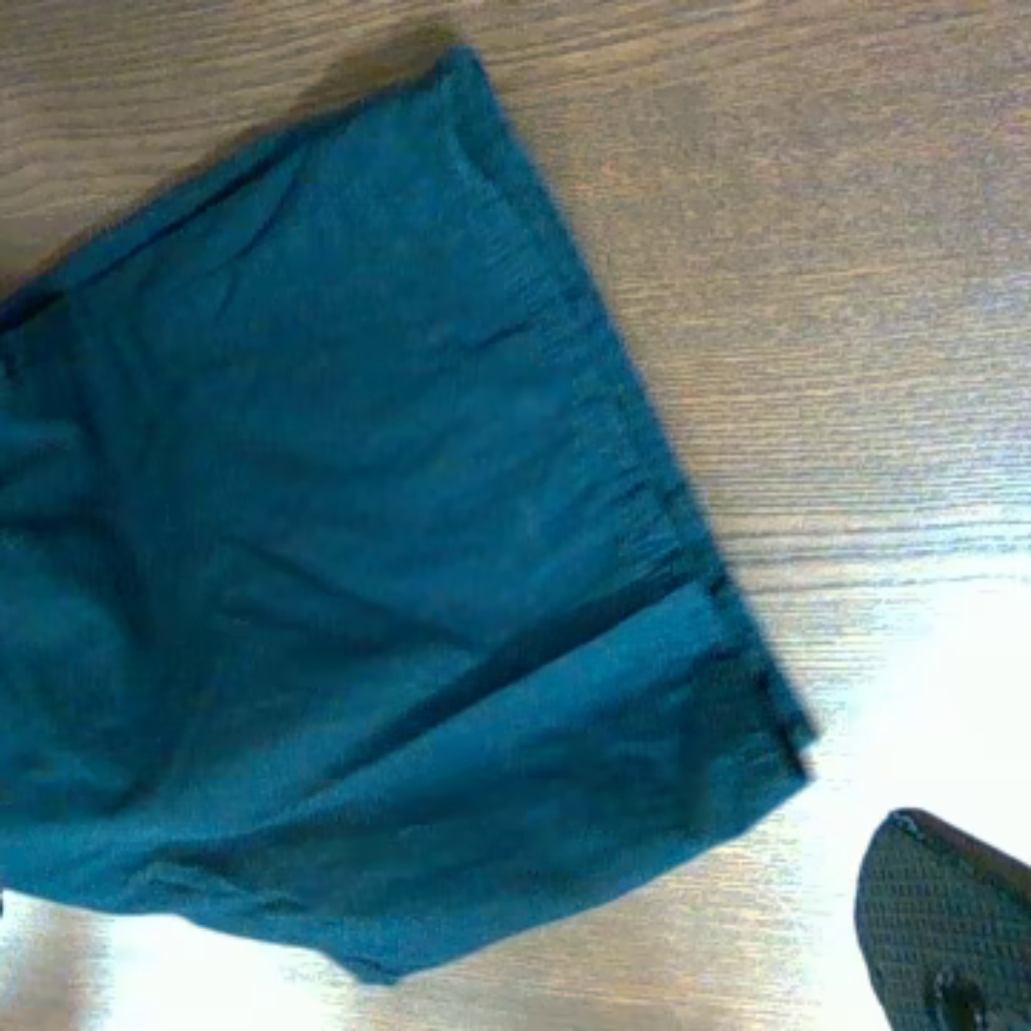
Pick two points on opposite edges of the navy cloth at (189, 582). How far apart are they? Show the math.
Actual span ≈ 30.9 cm
Edge pixels: (67, 260), (332, 955)
Span in the image = √((332 - 67)² + (955 - 260)²) = 744 px
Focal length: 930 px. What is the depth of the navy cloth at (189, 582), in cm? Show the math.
Depth = focal length · actual span / span in the image = 930 · 30.9 / 744 = 38.6 cm
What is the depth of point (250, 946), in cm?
42.7
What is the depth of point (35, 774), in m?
0.386
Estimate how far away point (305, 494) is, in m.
0.356
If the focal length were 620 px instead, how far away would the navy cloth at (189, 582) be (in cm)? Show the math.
Depth = focal length · actual span / span in the image = 620 · 30.9 / 744 = 25.8 cm
